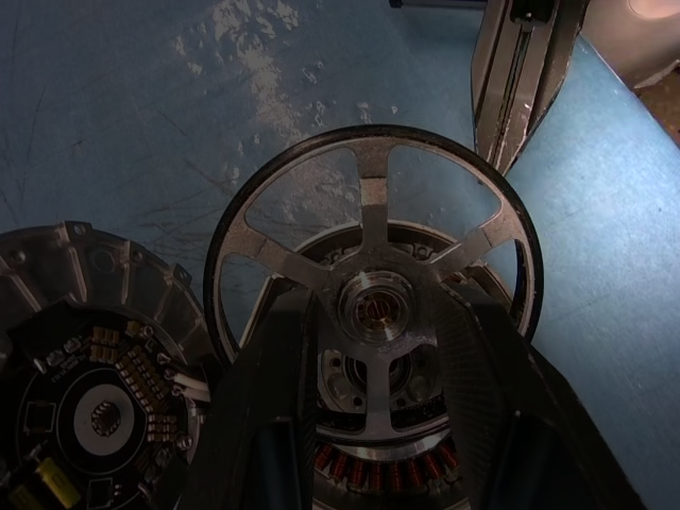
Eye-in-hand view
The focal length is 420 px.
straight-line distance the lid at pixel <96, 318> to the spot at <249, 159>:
0.119 m
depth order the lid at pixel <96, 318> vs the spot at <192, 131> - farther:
the spot at <192, 131>
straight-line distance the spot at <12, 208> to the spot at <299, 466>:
0.243 m
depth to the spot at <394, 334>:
0.109 m
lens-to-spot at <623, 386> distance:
0.156 m
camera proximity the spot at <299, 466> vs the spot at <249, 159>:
the spot at <299, 466>
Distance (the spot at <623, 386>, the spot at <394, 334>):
0.106 m
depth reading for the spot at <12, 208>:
0.224 m
